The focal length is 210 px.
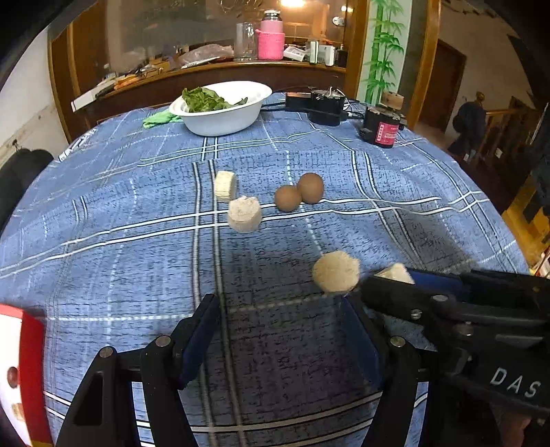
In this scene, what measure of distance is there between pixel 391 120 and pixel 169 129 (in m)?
0.349

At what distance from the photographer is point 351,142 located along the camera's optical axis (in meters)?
0.263

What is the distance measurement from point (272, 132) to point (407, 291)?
10.45 inches

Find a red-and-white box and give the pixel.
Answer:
(21, 371)

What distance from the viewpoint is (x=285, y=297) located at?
0.411ft

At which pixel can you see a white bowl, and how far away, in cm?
(223, 120), 22.9 cm

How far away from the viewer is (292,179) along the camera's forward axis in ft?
0.635

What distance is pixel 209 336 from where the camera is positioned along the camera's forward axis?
9.4 cm

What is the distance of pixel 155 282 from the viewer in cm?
12.6

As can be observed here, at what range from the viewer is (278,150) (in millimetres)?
232

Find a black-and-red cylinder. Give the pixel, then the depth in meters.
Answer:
(382, 127), 0.244 meters

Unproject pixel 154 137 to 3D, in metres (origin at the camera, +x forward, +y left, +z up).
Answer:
(0.269, 0.197, 0.173)

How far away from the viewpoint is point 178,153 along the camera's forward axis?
23.2 cm

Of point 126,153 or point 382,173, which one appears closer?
point 382,173

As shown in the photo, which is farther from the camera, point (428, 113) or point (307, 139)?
point (428, 113)

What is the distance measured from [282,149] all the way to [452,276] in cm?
21.6

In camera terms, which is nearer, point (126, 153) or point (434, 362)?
point (434, 362)

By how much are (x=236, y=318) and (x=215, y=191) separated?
3.92 inches

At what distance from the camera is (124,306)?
0.367 ft

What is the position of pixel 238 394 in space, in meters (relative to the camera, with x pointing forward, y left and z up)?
(0.089, 0.019, -0.078)
